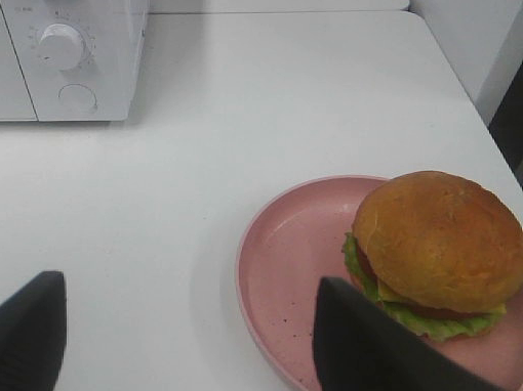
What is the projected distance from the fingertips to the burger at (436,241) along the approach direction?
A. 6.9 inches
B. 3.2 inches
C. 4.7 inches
A
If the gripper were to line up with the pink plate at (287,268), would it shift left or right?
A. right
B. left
A
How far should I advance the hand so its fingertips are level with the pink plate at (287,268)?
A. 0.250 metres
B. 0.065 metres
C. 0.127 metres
A
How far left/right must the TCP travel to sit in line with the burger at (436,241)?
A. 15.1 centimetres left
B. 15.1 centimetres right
B
